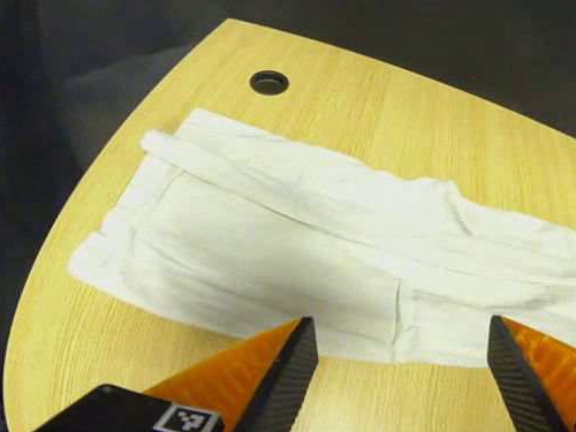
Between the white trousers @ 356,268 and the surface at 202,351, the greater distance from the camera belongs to the white trousers @ 356,268.
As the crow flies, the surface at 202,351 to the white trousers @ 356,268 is 0.181 metres.
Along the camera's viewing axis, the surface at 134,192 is 0.385 metres out.
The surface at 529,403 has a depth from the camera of 0.078 metres.
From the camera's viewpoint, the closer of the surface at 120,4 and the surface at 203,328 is the surface at 203,328.
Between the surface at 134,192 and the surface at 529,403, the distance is 0.398 metres.
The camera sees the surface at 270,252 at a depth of 0.372 metres.
